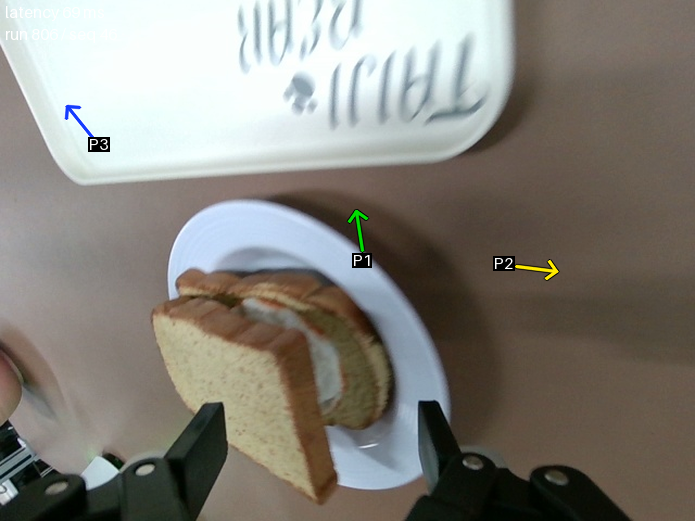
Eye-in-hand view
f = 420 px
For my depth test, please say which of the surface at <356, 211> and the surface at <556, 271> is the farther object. surface at <356, 211>
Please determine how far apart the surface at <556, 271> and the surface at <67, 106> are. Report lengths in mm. 378
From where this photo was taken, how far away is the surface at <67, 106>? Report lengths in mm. 337
